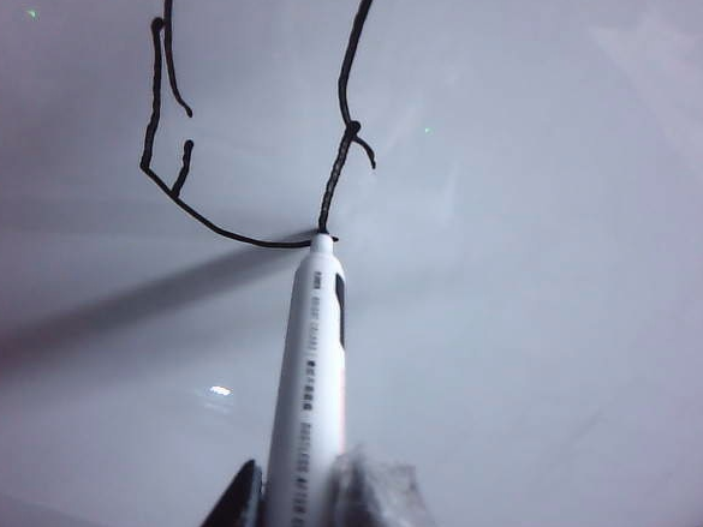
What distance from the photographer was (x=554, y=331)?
19.8cm

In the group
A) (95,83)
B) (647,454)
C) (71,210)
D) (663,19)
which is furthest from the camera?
(647,454)

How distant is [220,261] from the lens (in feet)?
0.655

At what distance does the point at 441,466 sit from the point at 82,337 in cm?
17.5

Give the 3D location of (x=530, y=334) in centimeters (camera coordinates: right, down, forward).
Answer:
(6.6, 2.6, 20.1)

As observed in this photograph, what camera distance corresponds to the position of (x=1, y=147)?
182 mm

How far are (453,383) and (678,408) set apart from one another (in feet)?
0.286

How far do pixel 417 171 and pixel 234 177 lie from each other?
59 mm

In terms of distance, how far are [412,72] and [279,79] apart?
37 mm

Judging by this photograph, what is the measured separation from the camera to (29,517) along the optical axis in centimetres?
37.9

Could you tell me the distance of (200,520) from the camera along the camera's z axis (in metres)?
0.339

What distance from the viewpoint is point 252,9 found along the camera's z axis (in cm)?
14.2

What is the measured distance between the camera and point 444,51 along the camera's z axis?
14.2cm

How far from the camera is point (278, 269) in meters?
0.198

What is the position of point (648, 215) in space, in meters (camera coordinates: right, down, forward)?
(0.089, -0.014, 0.164)

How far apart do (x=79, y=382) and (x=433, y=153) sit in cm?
20.5

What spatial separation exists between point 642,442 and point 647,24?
6.79 inches

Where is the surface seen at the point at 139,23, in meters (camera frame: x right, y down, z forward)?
(-0.057, -0.065, 0.149)

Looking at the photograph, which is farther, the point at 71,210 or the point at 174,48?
the point at 71,210

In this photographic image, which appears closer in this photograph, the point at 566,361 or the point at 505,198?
the point at 505,198

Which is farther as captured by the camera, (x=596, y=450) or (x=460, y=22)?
(x=596, y=450)

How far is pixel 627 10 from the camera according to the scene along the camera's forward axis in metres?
0.132

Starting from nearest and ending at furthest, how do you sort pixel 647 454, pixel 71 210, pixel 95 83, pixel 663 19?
pixel 663 19 → pixel 95 83 → pixel 71 210 → pixel 647 454
